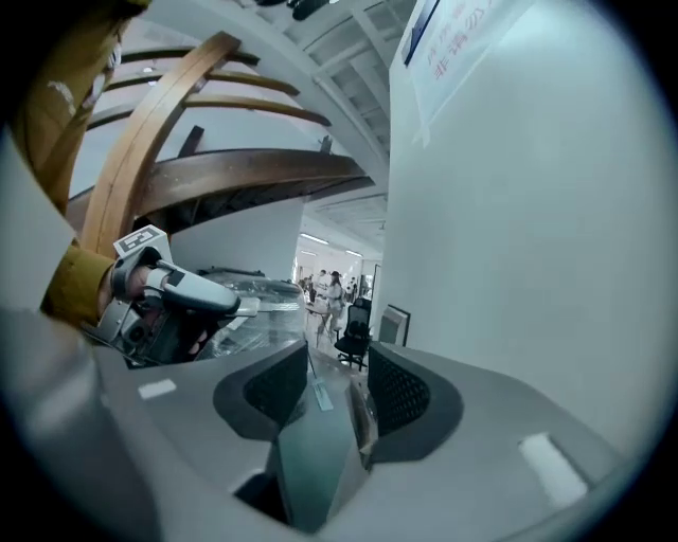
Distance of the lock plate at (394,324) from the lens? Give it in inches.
Approximately 8.7in.
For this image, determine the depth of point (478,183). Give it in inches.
Somewhere near 4.0in.
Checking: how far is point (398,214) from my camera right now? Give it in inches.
Close to 10.8in.
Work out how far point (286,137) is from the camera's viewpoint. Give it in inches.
Around 83.4in.
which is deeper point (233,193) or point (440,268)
Probably point (233,193).
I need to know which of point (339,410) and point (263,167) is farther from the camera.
That's point (339,410).
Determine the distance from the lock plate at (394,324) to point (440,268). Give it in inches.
The distance is about 4.3in.
